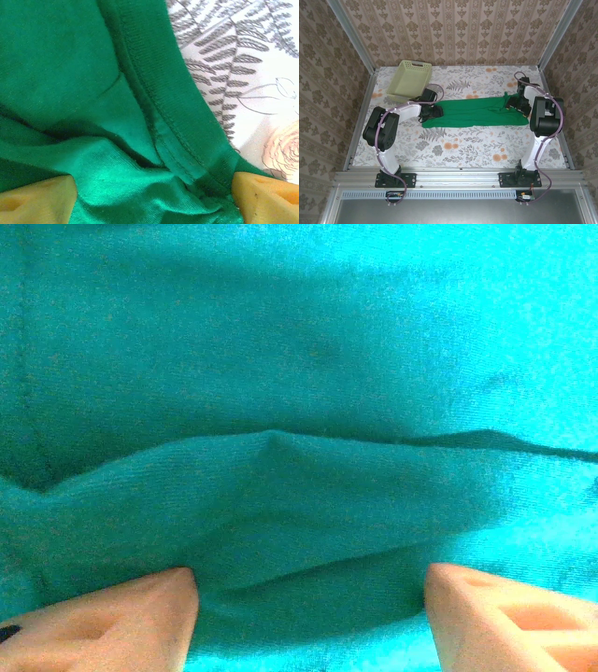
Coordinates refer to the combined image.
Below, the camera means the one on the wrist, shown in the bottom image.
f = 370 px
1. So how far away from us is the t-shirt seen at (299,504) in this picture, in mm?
86 mm
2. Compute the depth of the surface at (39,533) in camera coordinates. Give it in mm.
73 mm
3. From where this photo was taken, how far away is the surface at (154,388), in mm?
83 mm
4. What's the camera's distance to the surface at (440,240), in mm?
91 mm
